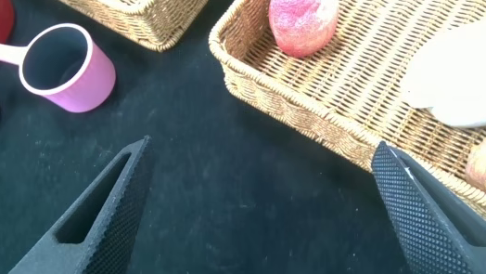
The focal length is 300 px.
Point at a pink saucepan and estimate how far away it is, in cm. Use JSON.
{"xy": [67, 70], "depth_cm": 38.2}
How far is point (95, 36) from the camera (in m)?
0.391
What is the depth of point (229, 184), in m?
0.304
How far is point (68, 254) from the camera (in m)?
0.075
